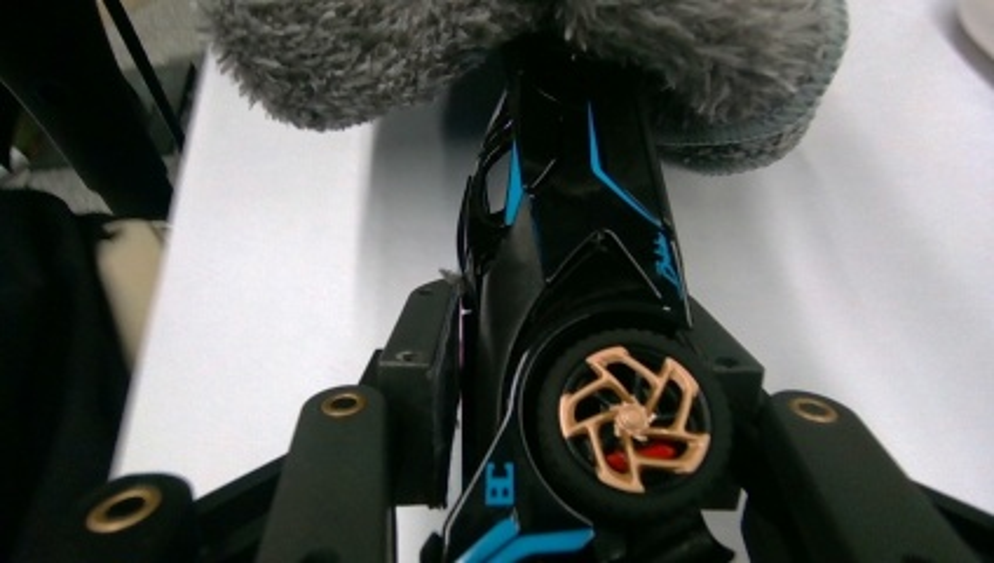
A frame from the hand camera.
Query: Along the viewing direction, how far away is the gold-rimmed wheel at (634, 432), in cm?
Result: 6.0 centimetres
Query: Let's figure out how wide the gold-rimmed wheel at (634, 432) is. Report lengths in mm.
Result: 23 millimetres
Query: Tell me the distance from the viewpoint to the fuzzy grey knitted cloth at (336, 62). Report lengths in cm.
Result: 10.0 centimetres
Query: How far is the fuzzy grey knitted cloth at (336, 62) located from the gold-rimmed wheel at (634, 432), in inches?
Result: 3.4 inches
